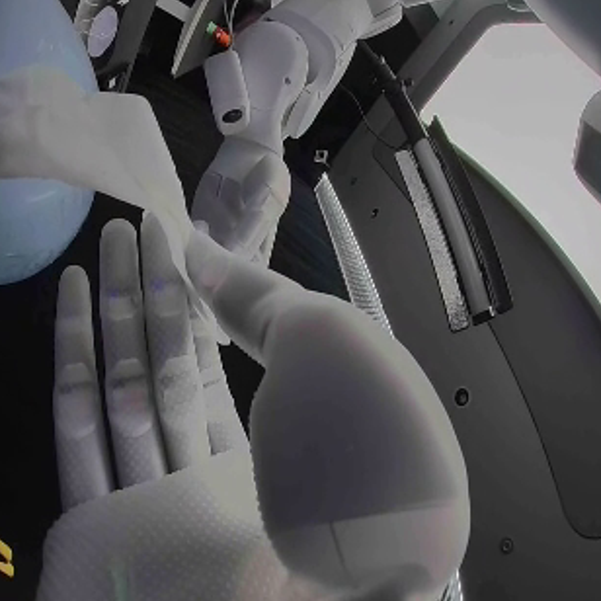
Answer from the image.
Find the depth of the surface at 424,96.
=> 192.5 centimetres
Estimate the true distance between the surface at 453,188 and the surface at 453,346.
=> 117.3 centimetres
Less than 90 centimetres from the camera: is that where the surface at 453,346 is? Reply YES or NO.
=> NO
